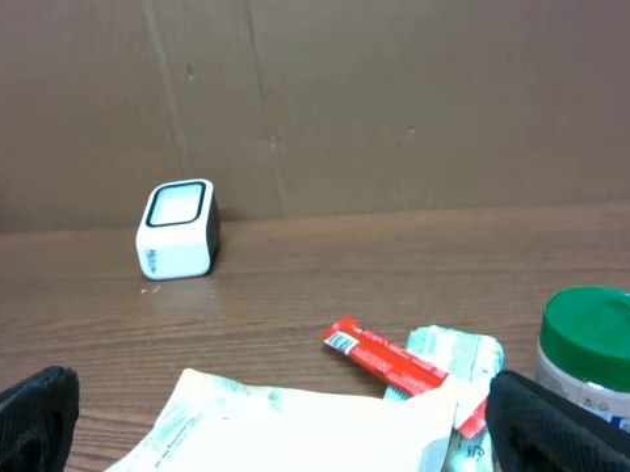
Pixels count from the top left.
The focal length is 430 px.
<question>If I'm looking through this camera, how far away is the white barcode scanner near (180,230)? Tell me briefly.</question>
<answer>I'd estimate 50.9cm.</answer>
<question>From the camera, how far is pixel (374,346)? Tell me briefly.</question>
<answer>It's 33.9cm away.</answer>
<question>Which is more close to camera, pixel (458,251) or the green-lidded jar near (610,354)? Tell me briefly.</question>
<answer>The green-lidded jar near (610,354), I think.</answer>
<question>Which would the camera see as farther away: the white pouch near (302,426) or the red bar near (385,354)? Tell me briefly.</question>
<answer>I think the red bar.</answer>
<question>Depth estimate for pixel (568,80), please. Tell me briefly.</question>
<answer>It's roughly 52.7cm from the lens.</answer>
